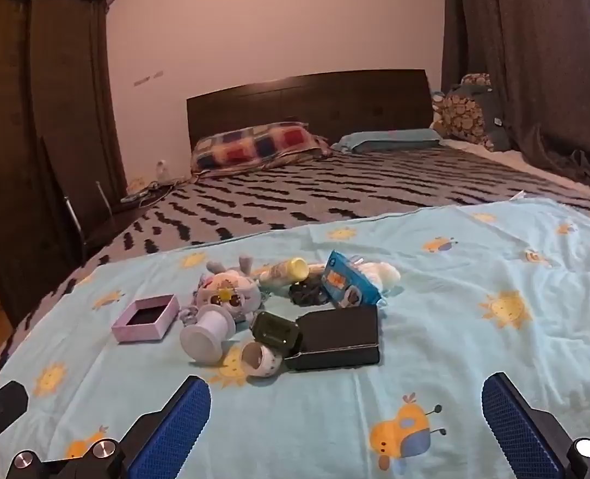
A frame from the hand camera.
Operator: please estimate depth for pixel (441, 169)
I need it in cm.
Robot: 109.9 centimeters
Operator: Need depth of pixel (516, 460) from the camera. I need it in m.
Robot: 0.060 meters
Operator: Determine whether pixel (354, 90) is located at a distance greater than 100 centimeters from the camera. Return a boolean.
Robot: true
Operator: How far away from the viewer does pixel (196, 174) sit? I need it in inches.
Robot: 63.4 inches
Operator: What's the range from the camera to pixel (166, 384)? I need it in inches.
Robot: 12.0 inches
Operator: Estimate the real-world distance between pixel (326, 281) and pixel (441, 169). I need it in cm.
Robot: 90.6 centimeters
